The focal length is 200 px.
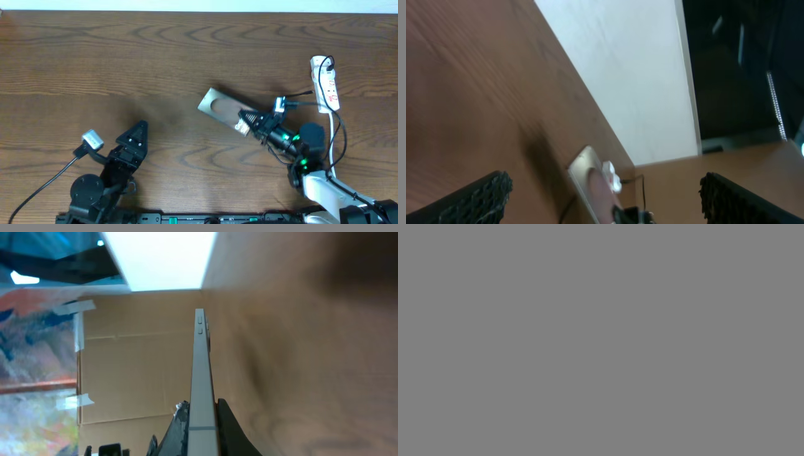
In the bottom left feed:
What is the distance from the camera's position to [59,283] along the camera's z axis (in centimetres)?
97.1

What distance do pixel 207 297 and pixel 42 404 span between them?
0.884 m

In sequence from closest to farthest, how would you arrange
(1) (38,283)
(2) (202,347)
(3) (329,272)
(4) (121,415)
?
(2) (202,347) < (3) (329,272) < (4) (121,415) < (1) (38,283)

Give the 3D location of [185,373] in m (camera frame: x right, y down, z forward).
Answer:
(-0.054, 0.140, 0.950)

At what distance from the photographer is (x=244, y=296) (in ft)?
1.451

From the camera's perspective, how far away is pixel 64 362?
3.051ft

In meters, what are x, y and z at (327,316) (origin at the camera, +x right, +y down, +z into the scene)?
(0.139, -0.028, 0.213)

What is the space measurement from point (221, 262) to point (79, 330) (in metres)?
0.734

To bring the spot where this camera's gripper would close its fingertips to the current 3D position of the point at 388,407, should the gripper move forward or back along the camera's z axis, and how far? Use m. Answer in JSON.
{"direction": "forward", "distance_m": 0.063}

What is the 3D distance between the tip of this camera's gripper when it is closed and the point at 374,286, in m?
0.178

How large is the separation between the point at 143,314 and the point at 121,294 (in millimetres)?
151

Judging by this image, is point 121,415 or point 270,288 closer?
point 270,288

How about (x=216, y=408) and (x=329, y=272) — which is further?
(x=329, y=272)

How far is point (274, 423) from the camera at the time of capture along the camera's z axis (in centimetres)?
34.6

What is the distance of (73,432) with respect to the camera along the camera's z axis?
896 mm

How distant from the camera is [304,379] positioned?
0.258m

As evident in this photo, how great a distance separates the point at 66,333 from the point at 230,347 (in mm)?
801

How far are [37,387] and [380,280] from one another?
46.66 inches

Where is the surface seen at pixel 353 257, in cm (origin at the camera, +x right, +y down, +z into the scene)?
(14.0, -7.7, 17.8)

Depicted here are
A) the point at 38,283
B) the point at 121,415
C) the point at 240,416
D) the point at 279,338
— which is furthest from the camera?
the point at 38,283

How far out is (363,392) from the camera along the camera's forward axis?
0.178 m

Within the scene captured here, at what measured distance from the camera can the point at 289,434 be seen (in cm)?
30.1

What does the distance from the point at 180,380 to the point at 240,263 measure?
24.66 inches

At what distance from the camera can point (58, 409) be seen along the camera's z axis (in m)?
0.906

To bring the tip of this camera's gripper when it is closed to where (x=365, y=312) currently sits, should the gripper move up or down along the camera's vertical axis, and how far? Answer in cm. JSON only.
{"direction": "up", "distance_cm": 6.0}

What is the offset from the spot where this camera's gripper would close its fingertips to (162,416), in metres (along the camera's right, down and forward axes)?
(-0.157, 0.297, 0.809)

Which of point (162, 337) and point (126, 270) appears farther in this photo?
point (162, 337)
